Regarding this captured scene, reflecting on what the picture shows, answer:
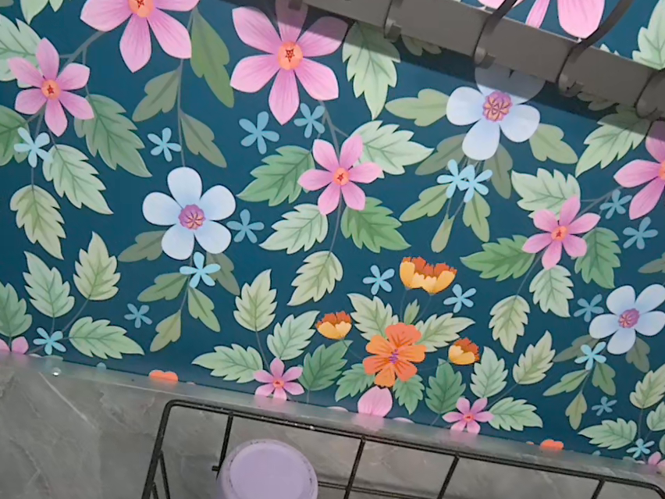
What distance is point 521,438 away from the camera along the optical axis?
0.68 m

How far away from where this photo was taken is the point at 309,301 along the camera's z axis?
1.848ft

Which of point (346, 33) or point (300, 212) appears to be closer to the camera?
point (346, 33)

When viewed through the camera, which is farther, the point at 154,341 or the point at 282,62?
the point at 154,341

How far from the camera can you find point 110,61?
0.45m

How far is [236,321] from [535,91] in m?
0.36

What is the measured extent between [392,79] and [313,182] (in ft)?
0.36

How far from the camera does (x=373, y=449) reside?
1.845 feet

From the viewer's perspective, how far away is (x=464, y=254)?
558mm

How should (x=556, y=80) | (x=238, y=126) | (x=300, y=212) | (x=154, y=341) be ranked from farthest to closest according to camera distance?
(x=154, y=341) → (x=300, y=212) → (x=238, y=126) → (x=556, y=80)

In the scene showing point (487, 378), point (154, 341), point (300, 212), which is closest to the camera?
point (300, 212)

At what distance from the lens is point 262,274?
54.5 cm

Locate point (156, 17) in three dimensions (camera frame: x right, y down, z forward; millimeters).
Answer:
(-144, -173, 435)

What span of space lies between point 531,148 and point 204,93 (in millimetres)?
307

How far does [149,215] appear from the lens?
50.5 centimetres

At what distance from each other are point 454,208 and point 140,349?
364 millimetres

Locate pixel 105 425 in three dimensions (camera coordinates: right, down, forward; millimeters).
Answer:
(-221, 161, 485)

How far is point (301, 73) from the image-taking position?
1.527 ft

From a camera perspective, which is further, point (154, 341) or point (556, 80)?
point (154, 341)

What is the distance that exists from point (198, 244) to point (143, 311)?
3.83 inches

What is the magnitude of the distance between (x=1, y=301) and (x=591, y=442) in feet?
2.40

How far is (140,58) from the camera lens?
447 mm

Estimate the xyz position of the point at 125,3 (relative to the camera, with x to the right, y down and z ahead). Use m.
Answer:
(-0.167, -0.181, 0.429)
